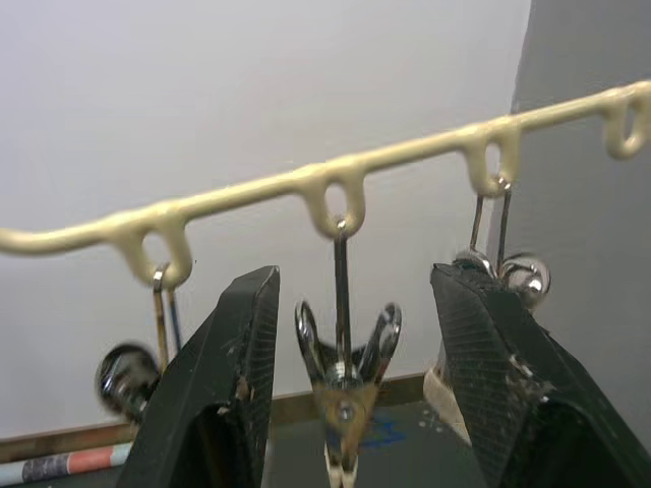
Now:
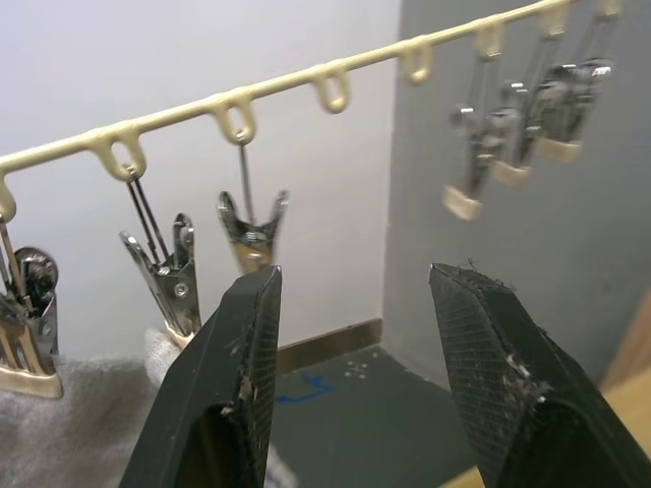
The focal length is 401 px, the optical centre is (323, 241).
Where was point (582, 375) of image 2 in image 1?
on the gripper
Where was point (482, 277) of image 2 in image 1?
on the gripper
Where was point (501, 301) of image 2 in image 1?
on the gripper
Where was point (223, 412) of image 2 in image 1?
on the gripper
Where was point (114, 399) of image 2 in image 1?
out of view
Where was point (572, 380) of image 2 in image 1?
on the gripper
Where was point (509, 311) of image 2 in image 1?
on the gripper
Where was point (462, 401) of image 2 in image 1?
on the gripper
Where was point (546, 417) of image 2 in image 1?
on the gripper
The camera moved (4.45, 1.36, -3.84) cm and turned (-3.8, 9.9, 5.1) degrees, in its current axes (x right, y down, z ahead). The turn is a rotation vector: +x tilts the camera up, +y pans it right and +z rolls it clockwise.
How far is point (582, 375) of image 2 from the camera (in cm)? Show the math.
Same point in image 1: it moves with the camera, so can't triangulate
Depth ≈ 6.2 cm
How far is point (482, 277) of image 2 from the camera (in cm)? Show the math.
Same point in image 1: it moves with the camera, so can't triangulate
Depth ≈ 8.7 cm
